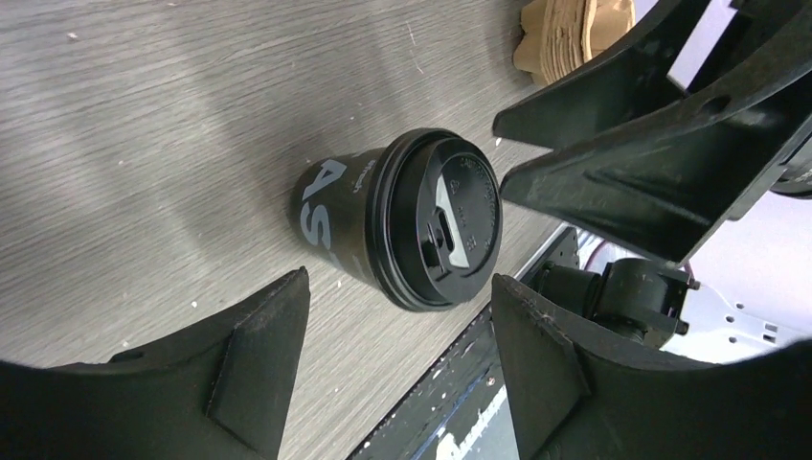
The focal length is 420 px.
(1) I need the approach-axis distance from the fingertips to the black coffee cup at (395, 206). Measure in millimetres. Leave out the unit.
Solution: 36
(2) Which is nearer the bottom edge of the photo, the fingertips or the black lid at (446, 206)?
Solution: The fingertips
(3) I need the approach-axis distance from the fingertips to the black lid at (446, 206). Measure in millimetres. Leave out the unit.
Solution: 51
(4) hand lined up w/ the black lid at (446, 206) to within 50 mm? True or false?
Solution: True
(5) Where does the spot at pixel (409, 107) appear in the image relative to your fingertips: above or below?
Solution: Above
